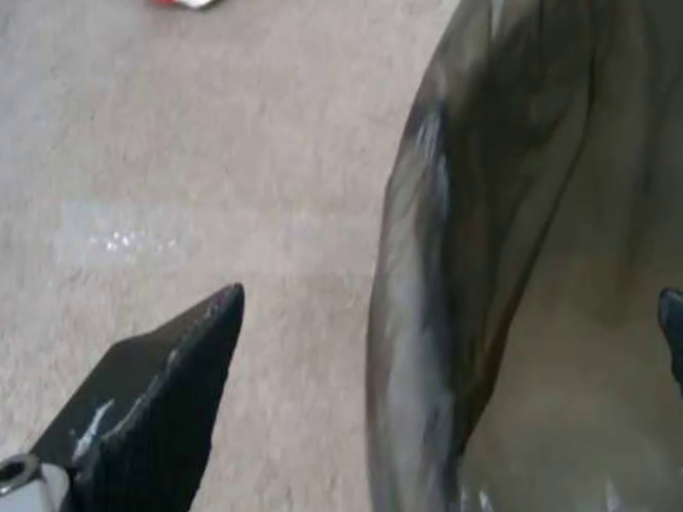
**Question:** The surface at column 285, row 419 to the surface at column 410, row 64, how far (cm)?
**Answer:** 25.6 centimetres

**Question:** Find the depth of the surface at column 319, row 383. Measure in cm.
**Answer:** 32.3 centimetres

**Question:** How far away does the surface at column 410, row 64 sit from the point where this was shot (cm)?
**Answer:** 44.2 centimetres

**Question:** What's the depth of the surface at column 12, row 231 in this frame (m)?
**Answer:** 0.384 metres

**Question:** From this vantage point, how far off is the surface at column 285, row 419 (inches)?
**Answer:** 12.4 inches

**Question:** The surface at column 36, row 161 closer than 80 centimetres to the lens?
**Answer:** Yep

